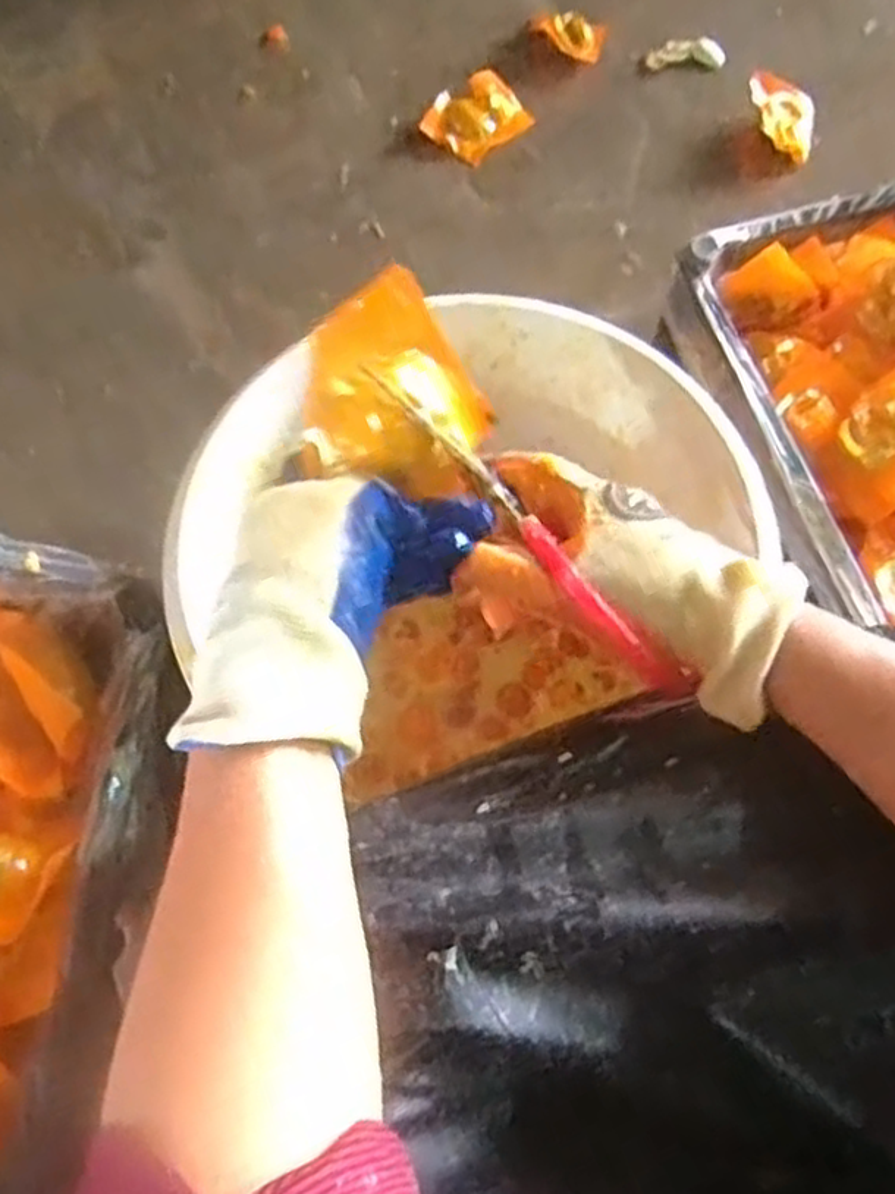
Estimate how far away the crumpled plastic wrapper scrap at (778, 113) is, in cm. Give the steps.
Edges: (769, 72), (799, 166)
Real size ≈ 11.0 cm
Size in the image = √((799 − 769)² + (166 − 72)²) = 99 px
Focal length ≈ 950 px
Distance from the camera = focal length × real size ÷ size in the image = 950 × 11.0 ÷ 99 = 105.6 cm
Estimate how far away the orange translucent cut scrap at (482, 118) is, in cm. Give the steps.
Edges: (435, 145), (514, 91)
Real size ≈ 10.8 cm
Size in the image = √((514 − 435)² + (145 − 91)²) = 96 px
Distance from the camera = focal length × real size ÷ size in the image = 950 × 10.8 ÷ 96 = 106.9 cm
